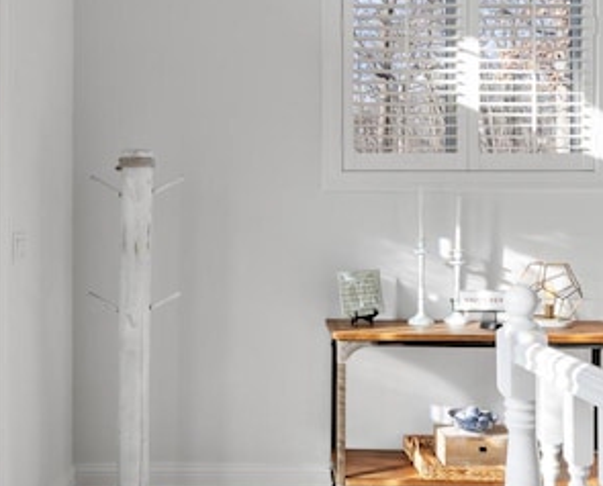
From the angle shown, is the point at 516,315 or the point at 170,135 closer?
the point at 516,315

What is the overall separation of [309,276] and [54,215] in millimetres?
1023

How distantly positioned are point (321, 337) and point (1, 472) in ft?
4.28

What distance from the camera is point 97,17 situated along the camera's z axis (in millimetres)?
3387

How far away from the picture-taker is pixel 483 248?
3.27 meters

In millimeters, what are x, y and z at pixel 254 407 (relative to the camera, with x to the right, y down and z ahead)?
(-187, 690, 3354)

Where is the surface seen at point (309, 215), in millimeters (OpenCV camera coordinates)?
(42, -117, 3330)

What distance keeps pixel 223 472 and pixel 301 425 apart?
373mm

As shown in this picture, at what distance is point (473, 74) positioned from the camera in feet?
10.8

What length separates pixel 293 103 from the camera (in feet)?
10.9

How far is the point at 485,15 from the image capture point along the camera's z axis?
328 cm

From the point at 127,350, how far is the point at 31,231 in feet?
1.75

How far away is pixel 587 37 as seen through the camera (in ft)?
10.6

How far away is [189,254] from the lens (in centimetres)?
338

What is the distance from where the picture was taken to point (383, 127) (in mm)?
3335

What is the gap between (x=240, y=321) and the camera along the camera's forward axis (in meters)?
3.36

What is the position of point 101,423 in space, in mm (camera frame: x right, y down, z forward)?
(-817, 750, 3394)

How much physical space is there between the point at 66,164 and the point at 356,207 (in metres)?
1.19

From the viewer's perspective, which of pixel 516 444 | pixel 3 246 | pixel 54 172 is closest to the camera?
pixel 516 444

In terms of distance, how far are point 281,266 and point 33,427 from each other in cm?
110

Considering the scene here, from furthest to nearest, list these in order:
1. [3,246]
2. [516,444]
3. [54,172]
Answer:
[54,172]
[3,246]
[516,444]
